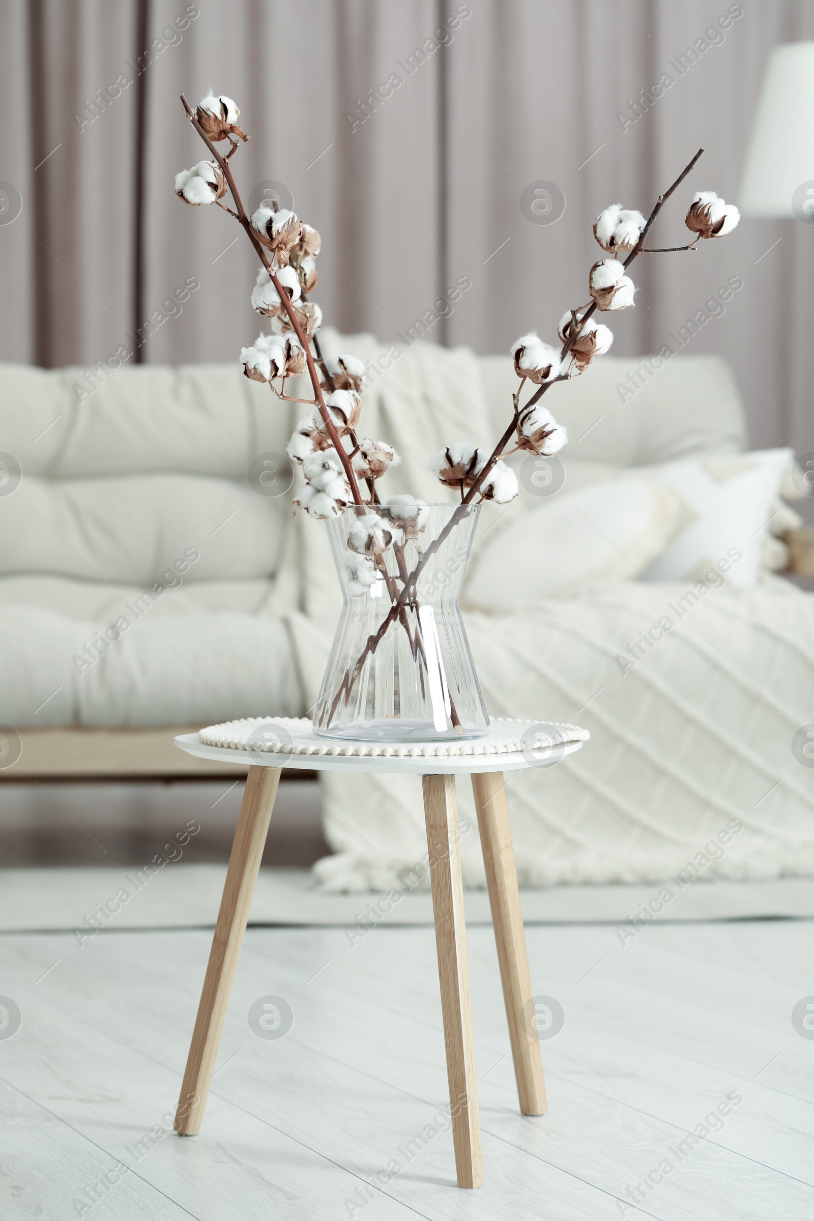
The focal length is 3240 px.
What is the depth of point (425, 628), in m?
3.017
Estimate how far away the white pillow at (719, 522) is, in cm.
464.2
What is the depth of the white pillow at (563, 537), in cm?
462.5
